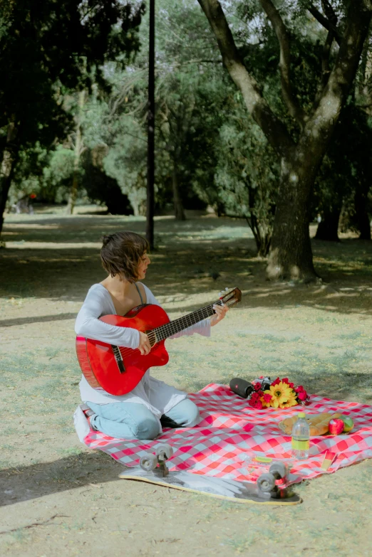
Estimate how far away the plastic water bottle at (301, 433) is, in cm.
457.0
